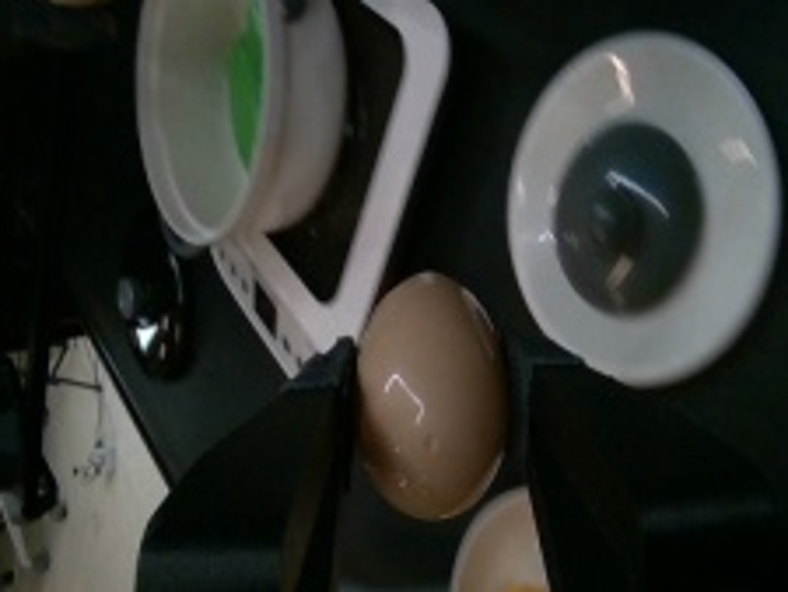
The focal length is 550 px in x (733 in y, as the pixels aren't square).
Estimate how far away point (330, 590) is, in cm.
10.8
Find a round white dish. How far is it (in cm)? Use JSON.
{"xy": [670, 85], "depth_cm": 19.5}
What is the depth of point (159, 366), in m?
0.46
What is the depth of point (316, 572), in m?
0.11
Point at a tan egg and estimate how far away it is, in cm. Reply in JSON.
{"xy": [432, 366], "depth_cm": 11.4}
